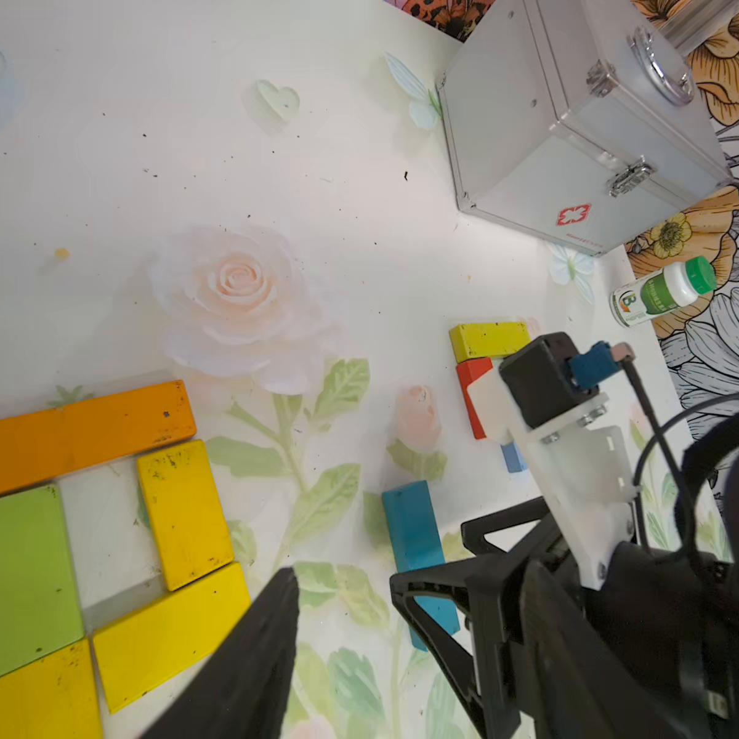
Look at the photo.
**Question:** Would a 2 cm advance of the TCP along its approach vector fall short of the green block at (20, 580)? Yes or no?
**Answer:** yes

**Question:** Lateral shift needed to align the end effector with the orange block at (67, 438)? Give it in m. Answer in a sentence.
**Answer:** The left/right displacement of the orange block at (67, 438) relative to the tool tip is 0.16 m to the left.

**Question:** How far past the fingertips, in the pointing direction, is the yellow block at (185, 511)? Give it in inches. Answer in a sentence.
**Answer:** Only counting the approach direction, the yellow block at (185, 511) is forward of the fingertip plane by 3 in.

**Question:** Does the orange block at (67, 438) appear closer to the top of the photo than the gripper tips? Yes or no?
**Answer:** Yes.

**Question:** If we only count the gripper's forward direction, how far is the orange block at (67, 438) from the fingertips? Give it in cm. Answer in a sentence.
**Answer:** Along the gripper's pointing direction, the orange block at (67, 438) lies ahead of the fingertips by 9 cm.

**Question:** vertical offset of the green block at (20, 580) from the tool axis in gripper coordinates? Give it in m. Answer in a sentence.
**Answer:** The up/down move of the end effector in its own frame that lines it up with the green block at (20, 580) is 0.06 m down.

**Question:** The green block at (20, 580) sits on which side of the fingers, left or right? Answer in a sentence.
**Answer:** The green block at (20, 580) lies to the gripper's left.

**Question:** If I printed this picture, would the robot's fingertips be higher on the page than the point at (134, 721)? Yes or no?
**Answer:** Yes.

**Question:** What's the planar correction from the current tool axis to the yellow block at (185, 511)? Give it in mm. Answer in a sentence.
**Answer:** To center the yellow block at (185, 511) on the tool axis, the gripper moves 111 mm to the left and 65 mm down.

